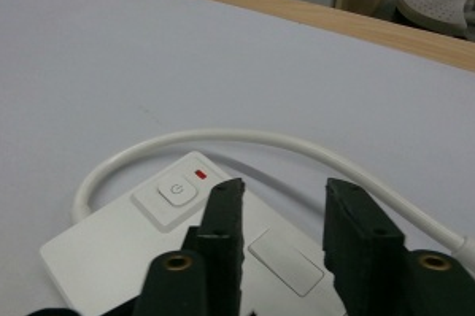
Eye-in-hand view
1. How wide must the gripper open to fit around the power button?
about 0.012 m
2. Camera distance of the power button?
about 0.156 m
